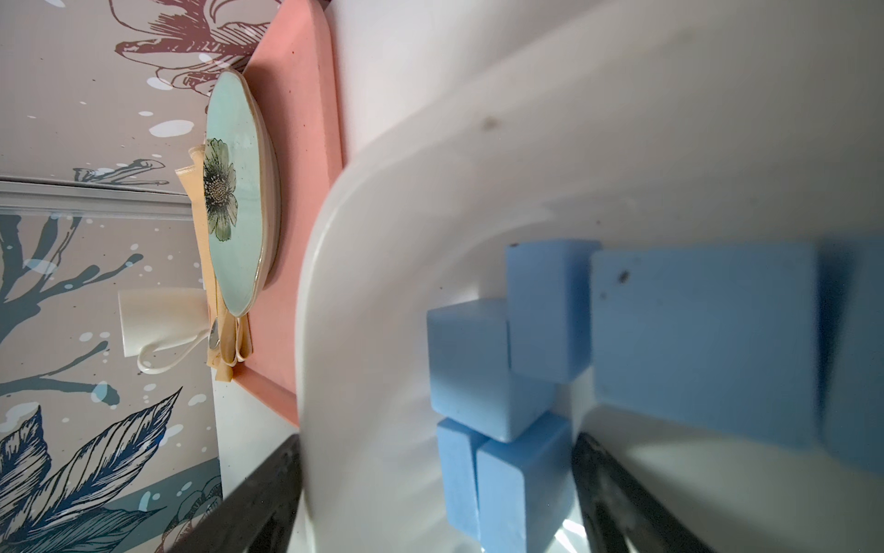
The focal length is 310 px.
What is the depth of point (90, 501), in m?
0.494
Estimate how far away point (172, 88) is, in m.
0.299
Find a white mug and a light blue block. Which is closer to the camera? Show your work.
White mug: at (164, 315), depth ≈ 40.9 cm
Light blue block: at (707, 329), depth ≈ 5.1 cm
Comparison: 5.1 < 40.9
Closer to the camera: light blue block
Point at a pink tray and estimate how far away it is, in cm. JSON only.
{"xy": [290, 70], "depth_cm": 22.3}
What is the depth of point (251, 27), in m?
0.237
